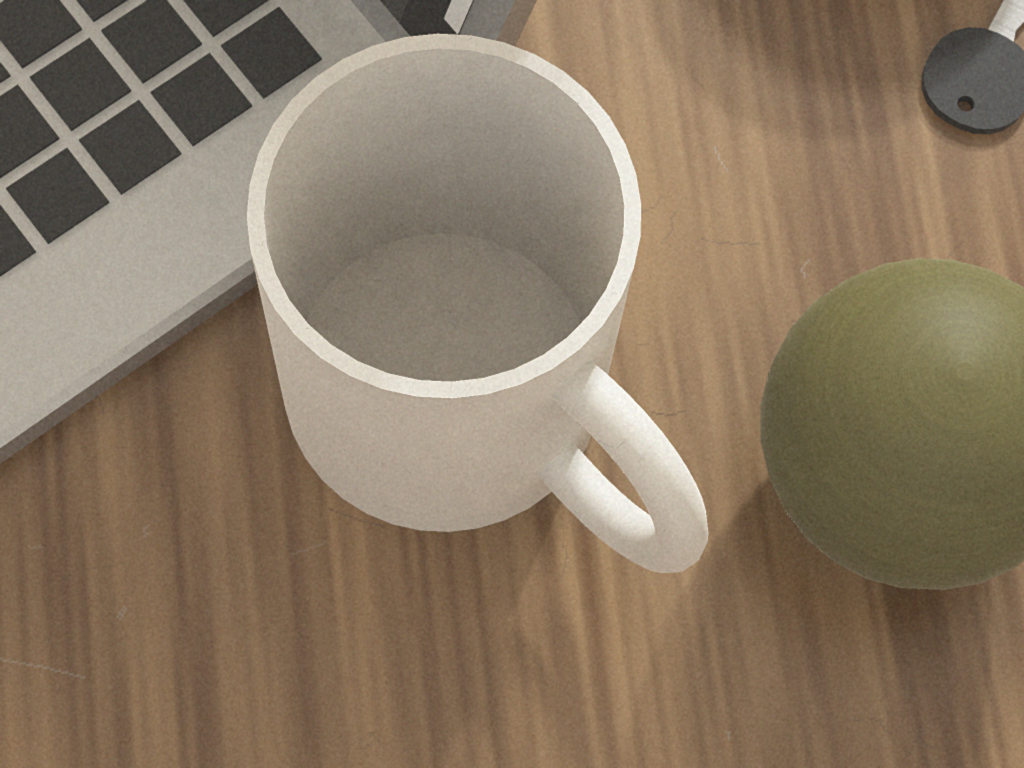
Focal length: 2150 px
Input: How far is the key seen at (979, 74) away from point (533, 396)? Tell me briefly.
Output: The distance is about 16.8 cm.
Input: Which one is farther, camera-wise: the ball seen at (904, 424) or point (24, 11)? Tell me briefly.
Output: Point (24, 11), it's more distant.
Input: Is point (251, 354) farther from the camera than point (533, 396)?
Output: Yes.
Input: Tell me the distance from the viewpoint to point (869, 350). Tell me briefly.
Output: Estimated at 40.7 cm.
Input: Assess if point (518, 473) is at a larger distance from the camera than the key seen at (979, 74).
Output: No.
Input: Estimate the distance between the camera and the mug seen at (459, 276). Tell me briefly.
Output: Estimated at 47.1 cm.
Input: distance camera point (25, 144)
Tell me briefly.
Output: About 46.8 cm from the camera.
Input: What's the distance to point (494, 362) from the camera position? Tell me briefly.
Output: Approximately 46.5 cm.
